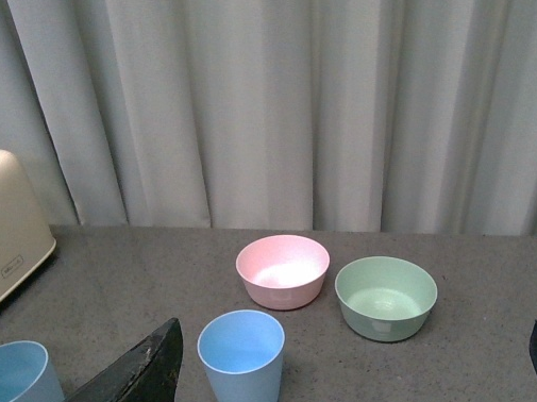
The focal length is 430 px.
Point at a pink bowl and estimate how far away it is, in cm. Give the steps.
Location: (281, 267)
Opposite edges: (238, 272), (324, 272)
Span in pixels = 324 - 238 = 86 px
Physical span ≈ 11.2 cm
Depth = focal length * physical span / span in pixels = 430 * 11.2 / 86 = 56.0 cm
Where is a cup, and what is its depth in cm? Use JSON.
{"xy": [240, 346], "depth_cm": 41.5}
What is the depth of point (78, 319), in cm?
52.2
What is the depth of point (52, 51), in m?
0.55
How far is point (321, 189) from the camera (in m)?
0.70
